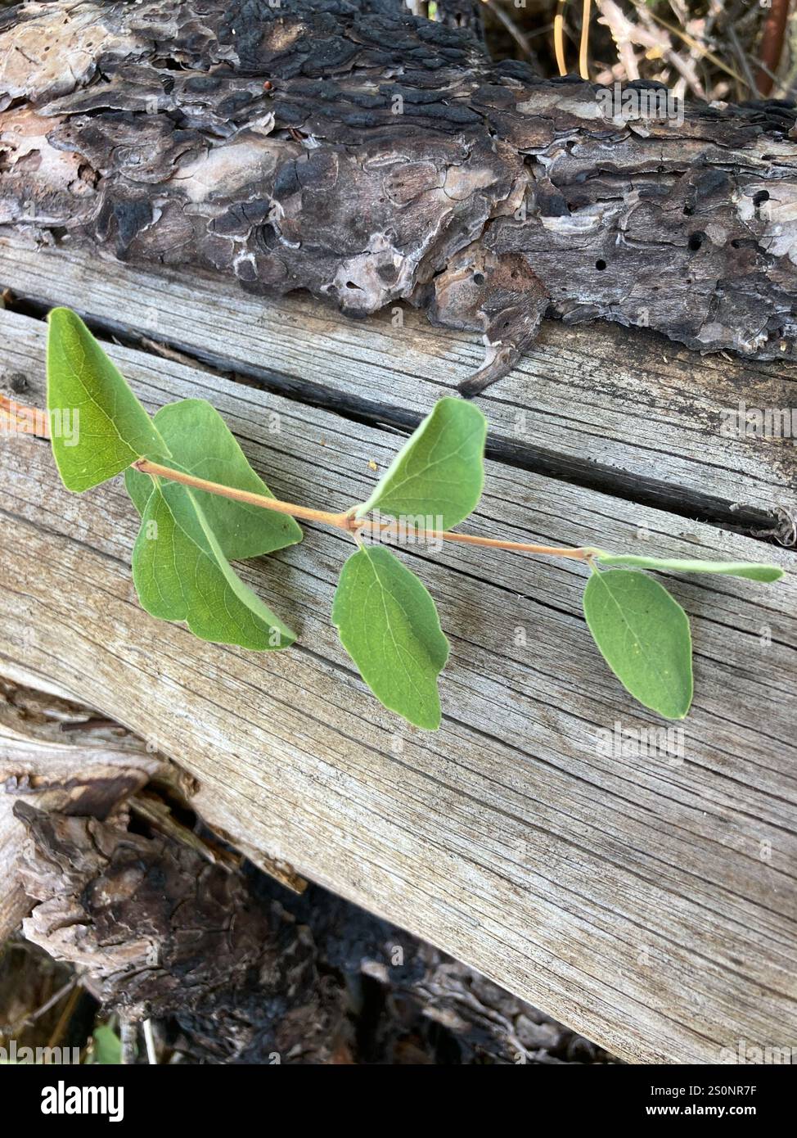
Q: What depth would a depth sensor at the camera report for the thin plant stem?
A: 21 cm
Q: Range to the small leaf located at (695, 566)?
A: 20 cm
Q: Under 14 cm from the camera, point (616, 945)?
A: no
Q: Depth estimate for the green leafy sprig, please.
A: 21 cm
Q: Is point (748, 790) in front of point (87, 658), as seen from the camera?
A: yes
Q: camera to point (534, 876) distance pls
A: 22 cm
Q: Distance between the small leaf located at (695, 566) and the green leafy sprig located at (371, 581) please
A: 6 cm
